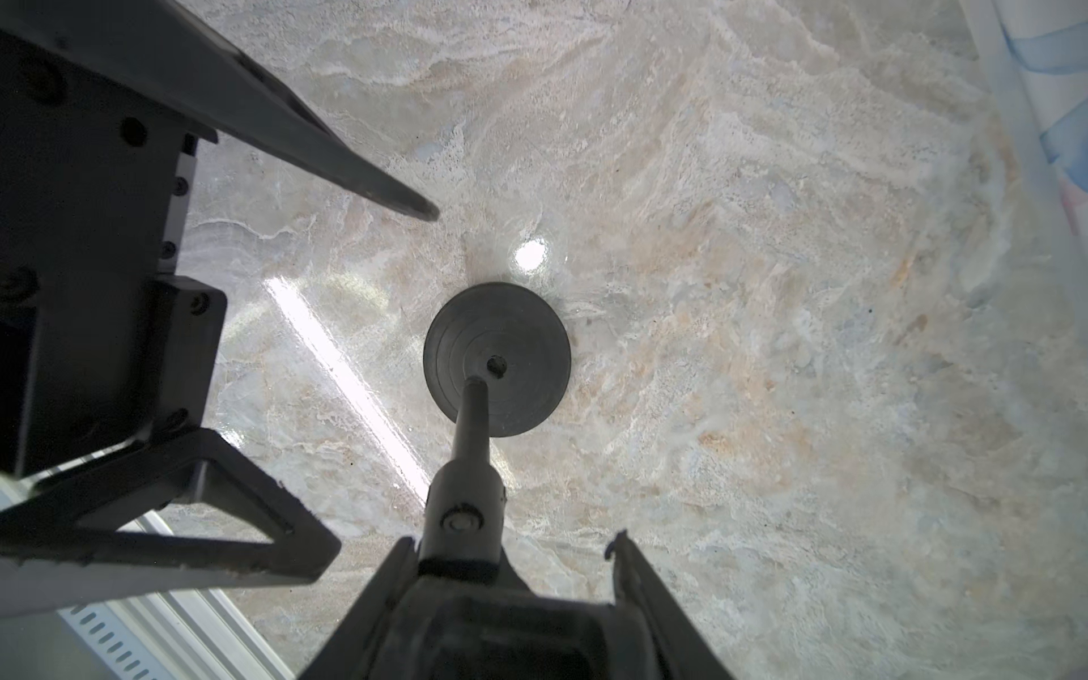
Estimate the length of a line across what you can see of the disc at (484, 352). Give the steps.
Real size ≈ 11.3 cm
Endpoints: (428, 330), (566, 385)
Size in the image = √((566 − 428)² + (385 − 330)²) = 149 px
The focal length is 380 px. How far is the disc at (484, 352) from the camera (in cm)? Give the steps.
Depth = focal length × real size ÷ size in the image = 380 × 11.3 ÷ 149 = 28.8 cm
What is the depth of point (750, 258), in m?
0.293
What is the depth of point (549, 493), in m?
0.324
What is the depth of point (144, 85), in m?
0.070
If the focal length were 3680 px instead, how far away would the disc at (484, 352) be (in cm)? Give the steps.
Depth = focal length × real size ÷ size in the image = 3680 × 11.3 ÷ 149 = 279.1 cm
